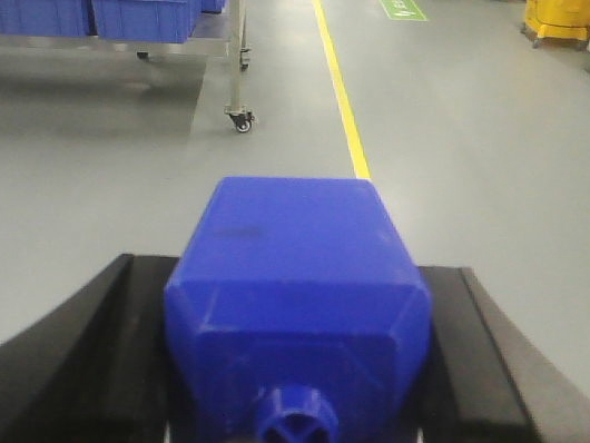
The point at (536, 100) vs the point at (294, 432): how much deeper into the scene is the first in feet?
Approximately 8 feet.
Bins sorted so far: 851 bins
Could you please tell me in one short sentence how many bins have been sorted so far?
So far, 851 bins have been sorted.
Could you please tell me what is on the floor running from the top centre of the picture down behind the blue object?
A yellow line
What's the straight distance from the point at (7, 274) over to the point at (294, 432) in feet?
Approximately 5 feet.
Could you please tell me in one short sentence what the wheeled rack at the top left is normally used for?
It is normally used for holding and moving things around.
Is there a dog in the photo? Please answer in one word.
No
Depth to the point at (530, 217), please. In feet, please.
Approximately 6 feet.
